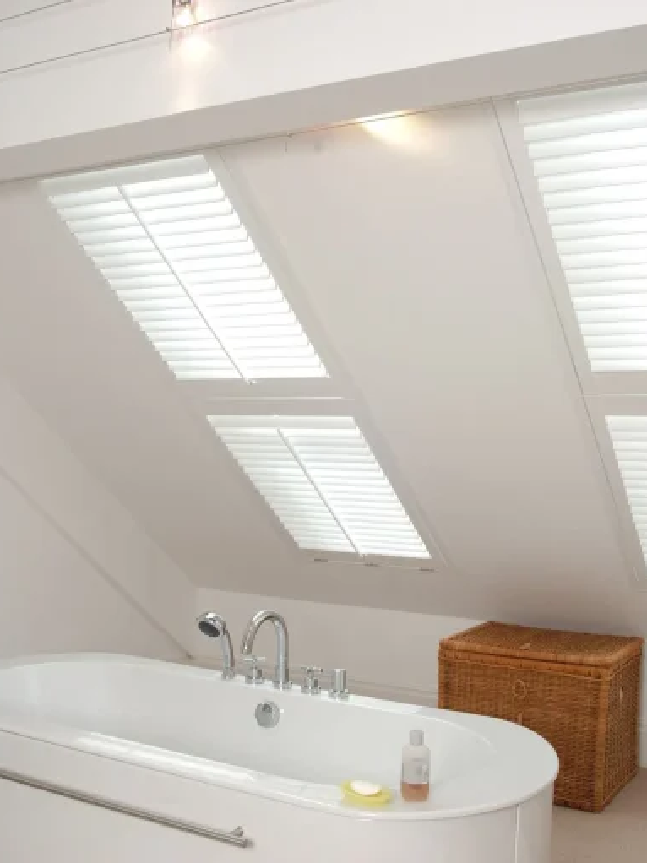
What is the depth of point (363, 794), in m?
2.29
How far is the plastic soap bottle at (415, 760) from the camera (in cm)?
233.0
